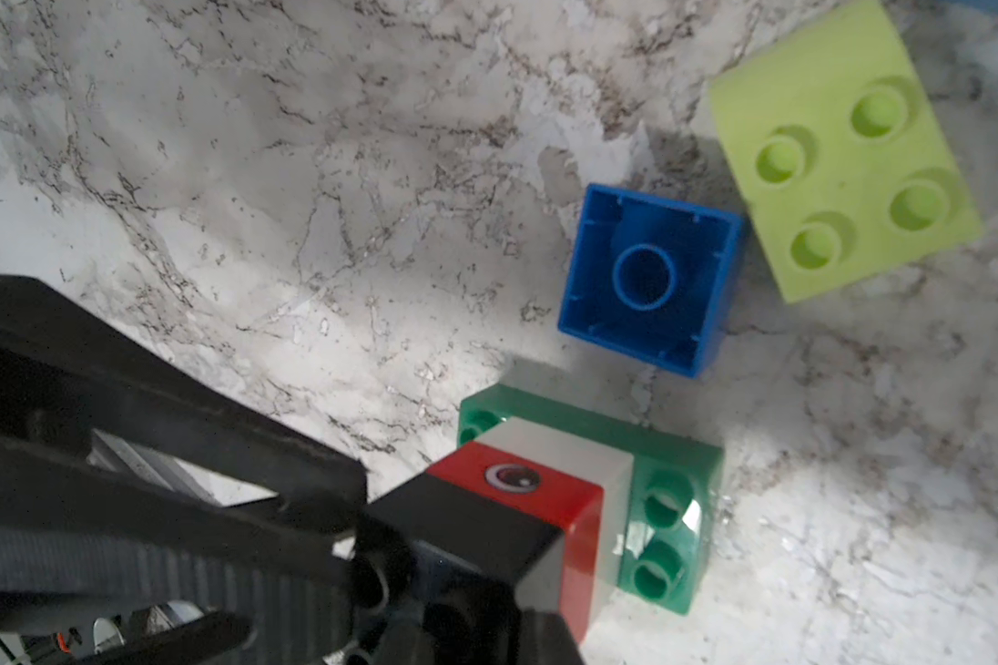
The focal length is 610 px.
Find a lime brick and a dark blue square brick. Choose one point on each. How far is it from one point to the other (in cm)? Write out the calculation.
Lime brick: at (834, 147), depth ≈ 11.0 cm
Dark blue square brick: at (658, 250), depth ≈ 12.8 cm
Difference in the image plane ≈ 3.0 cm
Depth difference = 12.8 - 11.0 = 1.8 cm
Distance = √(difference in the image plane² + depth difference²) = √(3.0² + 1.8²) = 3.5 cm
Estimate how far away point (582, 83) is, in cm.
15.5
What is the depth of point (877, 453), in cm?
12.9
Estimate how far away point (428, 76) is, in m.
0.179
